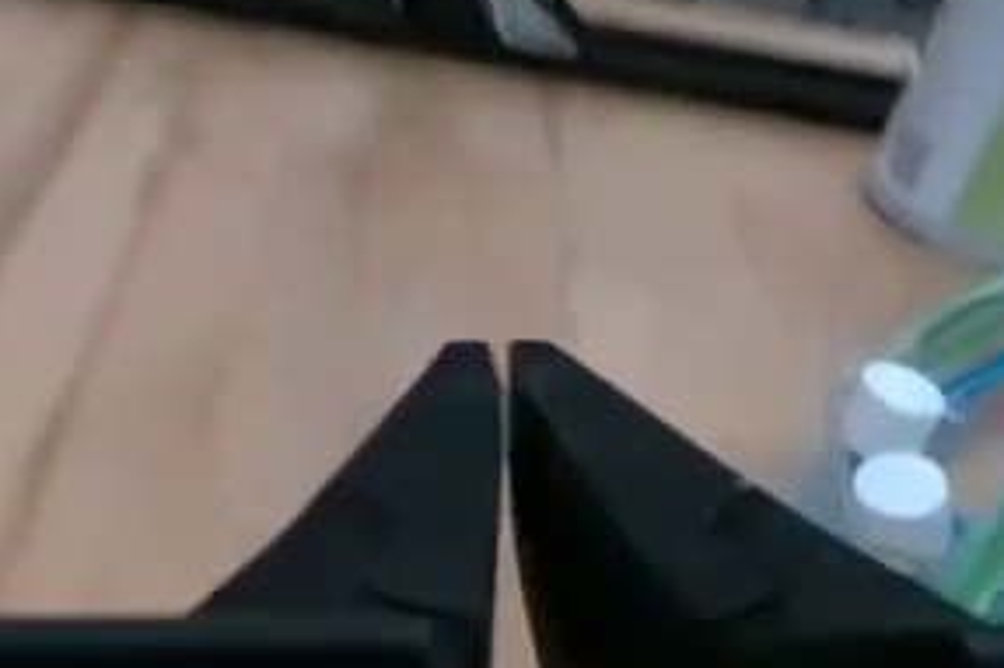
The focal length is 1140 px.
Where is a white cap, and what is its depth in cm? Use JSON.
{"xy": [897, 487], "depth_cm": 29.1}
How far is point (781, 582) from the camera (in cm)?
6.1
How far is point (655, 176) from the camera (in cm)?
61.1
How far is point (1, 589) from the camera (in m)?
0.319
